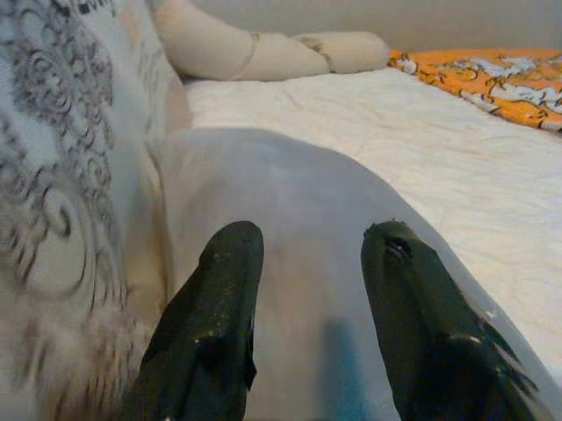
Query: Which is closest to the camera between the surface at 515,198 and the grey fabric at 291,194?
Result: grey fabric at 291,194
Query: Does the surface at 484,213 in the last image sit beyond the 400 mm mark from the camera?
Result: yes
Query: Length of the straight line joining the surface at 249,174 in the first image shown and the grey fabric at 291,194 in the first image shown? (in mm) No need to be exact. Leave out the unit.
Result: 41
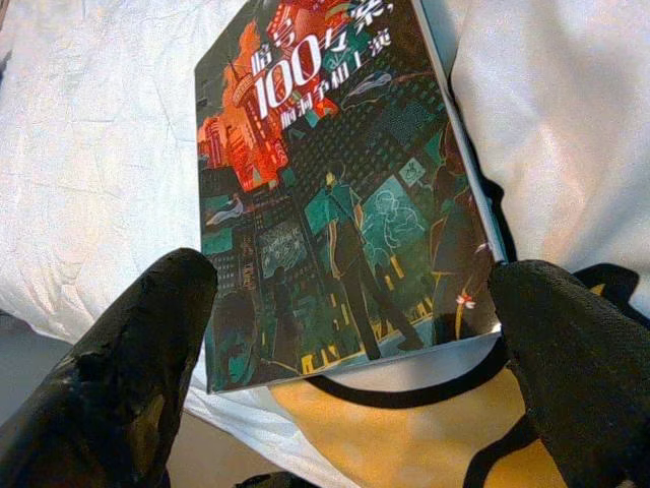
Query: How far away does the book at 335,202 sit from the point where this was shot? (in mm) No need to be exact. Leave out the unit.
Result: 161
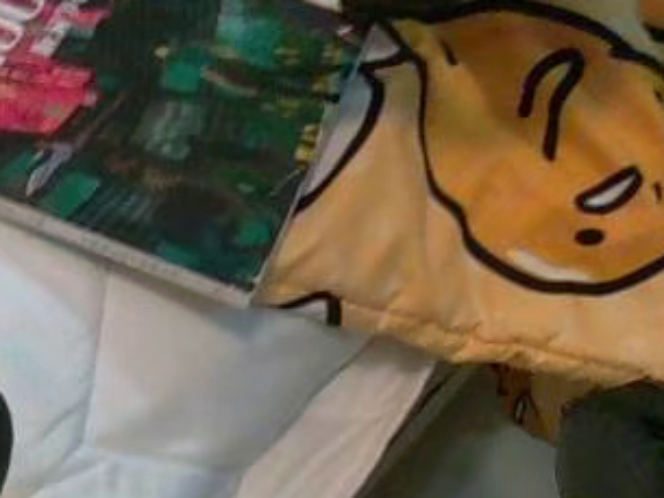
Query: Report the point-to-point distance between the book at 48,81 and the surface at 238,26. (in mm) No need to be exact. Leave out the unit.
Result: 79
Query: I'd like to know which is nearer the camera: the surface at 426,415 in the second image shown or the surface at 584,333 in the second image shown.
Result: surface at 584,333 in the second image shown
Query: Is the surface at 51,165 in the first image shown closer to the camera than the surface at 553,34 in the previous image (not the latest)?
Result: no
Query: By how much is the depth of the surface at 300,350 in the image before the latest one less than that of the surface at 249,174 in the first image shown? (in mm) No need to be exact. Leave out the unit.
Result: 77
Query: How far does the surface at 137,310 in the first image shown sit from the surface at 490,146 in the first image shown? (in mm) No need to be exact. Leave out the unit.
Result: 744
